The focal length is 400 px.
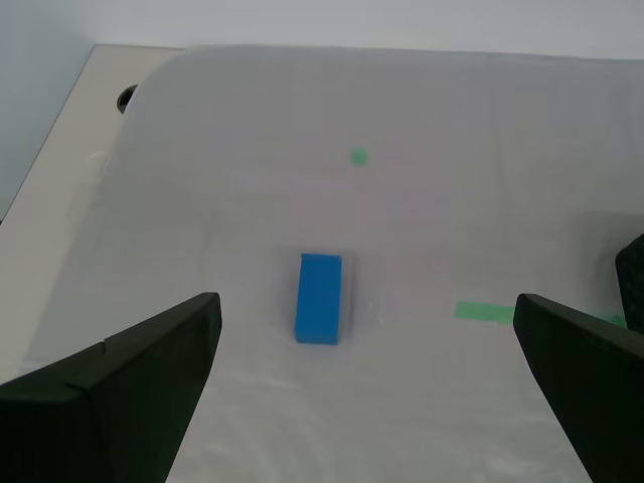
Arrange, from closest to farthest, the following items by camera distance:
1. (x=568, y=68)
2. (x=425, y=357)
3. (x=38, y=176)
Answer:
(x=425, y=357) < (x=38, y=176) < (x=568, y=68)

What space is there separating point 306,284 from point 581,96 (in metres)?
0.453

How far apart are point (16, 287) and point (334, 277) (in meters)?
0.339

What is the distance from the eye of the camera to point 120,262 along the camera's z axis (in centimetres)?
42.7

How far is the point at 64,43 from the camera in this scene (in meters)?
0.531

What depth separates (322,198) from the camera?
0.459m

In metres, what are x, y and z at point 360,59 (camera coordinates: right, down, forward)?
(0.044, -0.265, 0.562)

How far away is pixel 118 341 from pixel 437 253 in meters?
0.385

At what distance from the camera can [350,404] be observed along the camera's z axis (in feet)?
1.181

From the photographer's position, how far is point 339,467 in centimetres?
33.7

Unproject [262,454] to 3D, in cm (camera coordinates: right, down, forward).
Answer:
(-5.9, 18.2, 34.3)

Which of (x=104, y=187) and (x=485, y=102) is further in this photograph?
(x=485, y=102)

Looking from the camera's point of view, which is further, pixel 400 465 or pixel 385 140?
pixel 385 140

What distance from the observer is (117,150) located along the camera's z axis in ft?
1.634

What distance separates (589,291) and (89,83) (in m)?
0.682

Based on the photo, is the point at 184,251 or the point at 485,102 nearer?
the point at 184,251

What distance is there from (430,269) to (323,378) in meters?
0.157

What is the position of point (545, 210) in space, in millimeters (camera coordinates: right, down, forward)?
(245, -39, 447)

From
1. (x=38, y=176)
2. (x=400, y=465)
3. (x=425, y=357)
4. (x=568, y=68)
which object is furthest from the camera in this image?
(x=568, y=68)

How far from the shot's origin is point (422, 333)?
38.8 centimetres

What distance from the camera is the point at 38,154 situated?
1.634 feet

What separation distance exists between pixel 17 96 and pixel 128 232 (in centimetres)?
24.2

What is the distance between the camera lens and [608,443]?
7.5 centimetres
